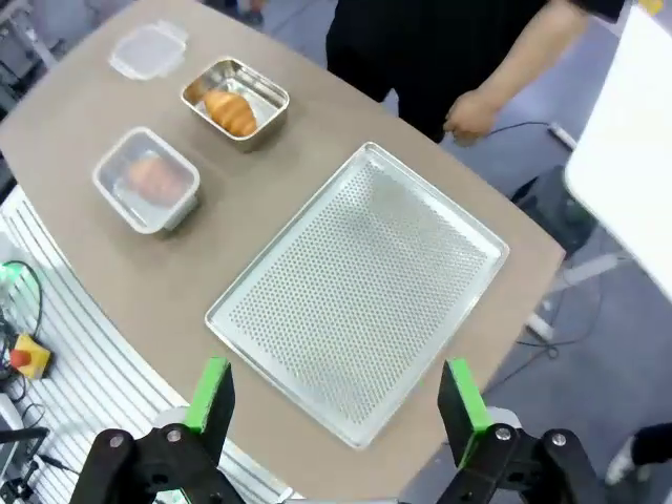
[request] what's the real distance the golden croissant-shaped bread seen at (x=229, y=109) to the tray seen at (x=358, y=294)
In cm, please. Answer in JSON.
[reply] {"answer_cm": 37.7}
